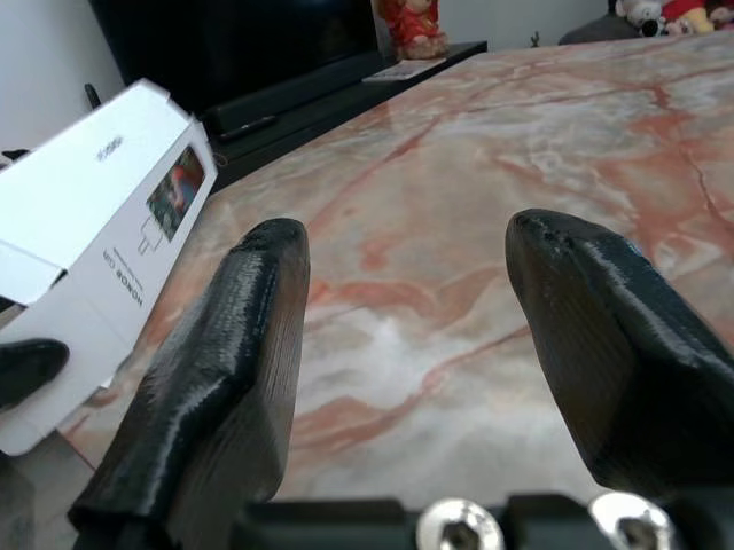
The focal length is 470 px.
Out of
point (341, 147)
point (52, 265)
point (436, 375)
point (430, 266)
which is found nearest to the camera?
point (436, 375)

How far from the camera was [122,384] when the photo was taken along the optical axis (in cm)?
24.4

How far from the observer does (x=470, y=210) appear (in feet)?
1.069

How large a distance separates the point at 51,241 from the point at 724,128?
0.460 meters

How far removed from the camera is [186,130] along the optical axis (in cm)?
42.4

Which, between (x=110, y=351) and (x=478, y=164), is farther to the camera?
(x=478, y=164)

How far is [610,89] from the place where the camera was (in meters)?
0.493

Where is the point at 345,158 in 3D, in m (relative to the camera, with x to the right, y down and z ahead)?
(-0.018, -0.114, 0.477)

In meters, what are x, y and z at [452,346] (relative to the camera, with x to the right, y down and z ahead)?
(0.041, 0.036, 0.218)

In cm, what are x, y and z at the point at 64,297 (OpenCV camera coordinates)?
(-14.8, 1.3, 23.2)

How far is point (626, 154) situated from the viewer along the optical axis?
0.351 metres

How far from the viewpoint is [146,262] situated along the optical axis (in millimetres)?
307

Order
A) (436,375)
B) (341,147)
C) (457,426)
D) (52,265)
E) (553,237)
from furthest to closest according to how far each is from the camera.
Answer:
1. (341,147)
2. (52,265)
3. (436,375)
4. (457,426)
5. (553,237)

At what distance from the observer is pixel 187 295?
1.016 feet

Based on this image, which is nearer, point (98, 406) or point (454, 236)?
point (98, 406)

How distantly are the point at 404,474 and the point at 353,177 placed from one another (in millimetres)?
304

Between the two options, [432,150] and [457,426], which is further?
[432,150]

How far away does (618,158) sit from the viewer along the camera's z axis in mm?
348

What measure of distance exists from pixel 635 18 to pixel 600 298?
1864mm

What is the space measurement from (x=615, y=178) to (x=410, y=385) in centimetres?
22.7

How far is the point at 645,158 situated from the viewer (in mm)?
339

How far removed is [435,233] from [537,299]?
0.226 metres

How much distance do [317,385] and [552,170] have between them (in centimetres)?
25.2
